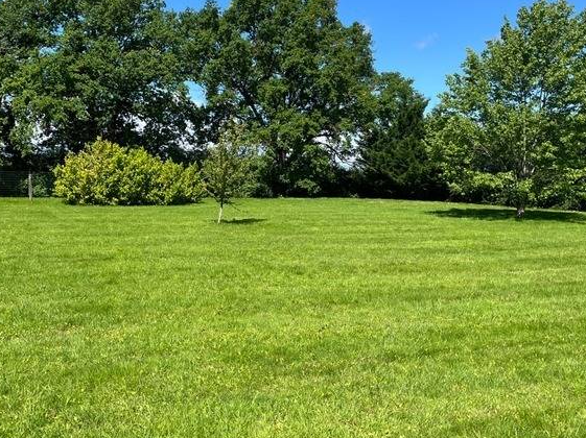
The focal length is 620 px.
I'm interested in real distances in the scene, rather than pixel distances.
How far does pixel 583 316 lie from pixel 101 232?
1012 centimetres

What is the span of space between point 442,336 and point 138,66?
96.0 feet

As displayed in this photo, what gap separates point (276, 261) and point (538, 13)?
14.7 m

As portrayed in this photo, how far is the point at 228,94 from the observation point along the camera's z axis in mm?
36334

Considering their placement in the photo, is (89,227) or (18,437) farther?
(89,227)

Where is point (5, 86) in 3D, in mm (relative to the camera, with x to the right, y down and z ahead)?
(-13926, -6452, 29164)

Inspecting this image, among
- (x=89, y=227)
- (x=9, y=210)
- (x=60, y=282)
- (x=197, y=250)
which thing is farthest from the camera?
(x=9, y=210)

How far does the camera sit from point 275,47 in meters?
36.7

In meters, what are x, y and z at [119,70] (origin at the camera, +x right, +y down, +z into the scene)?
(-8.95, -7.68, 31.20)

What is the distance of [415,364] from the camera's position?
497cm

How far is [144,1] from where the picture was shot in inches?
1344

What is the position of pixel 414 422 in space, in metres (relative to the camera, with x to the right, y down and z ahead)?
(0.74, 1.24, 3.86)

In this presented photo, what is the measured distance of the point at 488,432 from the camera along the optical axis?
3753 mm

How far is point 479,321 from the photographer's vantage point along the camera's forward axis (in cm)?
642

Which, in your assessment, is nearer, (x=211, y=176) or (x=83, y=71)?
(x=211, y=176)

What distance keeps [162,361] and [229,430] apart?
1394mm

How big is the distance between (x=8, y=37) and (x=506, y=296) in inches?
1210

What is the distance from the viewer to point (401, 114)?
3891 cm

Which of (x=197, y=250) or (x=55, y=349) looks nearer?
(x=55, y=349)

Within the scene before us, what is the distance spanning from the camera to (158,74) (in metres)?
32.6

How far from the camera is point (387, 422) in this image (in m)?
3.87

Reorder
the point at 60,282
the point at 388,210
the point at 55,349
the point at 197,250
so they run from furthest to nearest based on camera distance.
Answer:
the point at 388,210 → the point at 197,250 → the point at 60,282 → the point at 55,349

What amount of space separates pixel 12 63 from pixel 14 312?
2761cm
